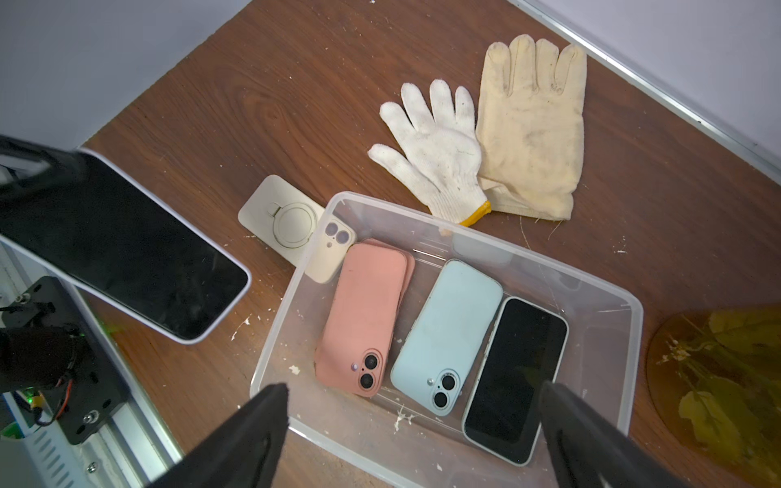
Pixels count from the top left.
- How far forward is the pink phone at pixel x=351, y=353, measured from the fingertips along where the gripper points?
- Still 15.3 centimetres.
- is the pink phone at pixel x=351, y=353 on the gripper's right side
(yes/no)
- No
